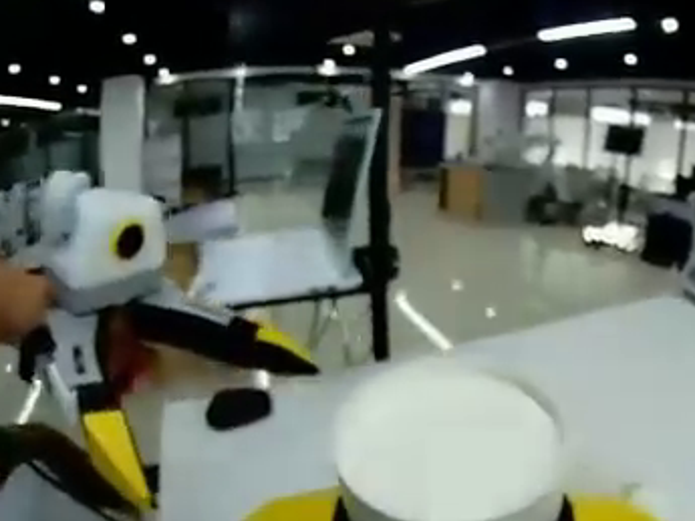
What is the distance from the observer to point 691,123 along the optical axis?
3.965 metres

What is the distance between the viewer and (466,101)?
5.640 m

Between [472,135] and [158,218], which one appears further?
[472,135]

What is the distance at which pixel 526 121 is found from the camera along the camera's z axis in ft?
17.558

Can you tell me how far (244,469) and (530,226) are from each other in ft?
17.695

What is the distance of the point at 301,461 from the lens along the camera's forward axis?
0.463 m

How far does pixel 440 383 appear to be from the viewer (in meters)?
0.095

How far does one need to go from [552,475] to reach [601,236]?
5167 millimetres

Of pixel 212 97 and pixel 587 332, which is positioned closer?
pixel 587 332

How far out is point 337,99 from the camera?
628.6cm

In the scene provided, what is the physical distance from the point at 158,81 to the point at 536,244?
594.0 centimetres

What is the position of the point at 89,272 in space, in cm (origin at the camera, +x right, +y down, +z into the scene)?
(-15.0, 0.2, 21.2)

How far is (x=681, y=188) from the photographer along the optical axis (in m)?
3.515

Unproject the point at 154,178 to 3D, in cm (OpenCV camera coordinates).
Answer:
(-304.3, -130.5, 605.5)

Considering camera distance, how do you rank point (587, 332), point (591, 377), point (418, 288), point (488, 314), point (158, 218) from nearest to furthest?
point (158, 218)
point (591, 377)
point (587, 332)
point (488, 314)
point (418, 288)

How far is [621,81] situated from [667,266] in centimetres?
294.2

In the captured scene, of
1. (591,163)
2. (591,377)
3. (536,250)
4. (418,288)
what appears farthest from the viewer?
(591,163)

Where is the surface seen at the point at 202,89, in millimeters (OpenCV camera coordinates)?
(-2351, -2636, 5986)

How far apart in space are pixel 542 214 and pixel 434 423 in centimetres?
566.4

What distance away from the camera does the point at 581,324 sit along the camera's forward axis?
76.4 cm

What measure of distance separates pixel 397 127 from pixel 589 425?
6.176 m

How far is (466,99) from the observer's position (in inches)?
221.93

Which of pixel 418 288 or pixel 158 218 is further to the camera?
pixel 418 288
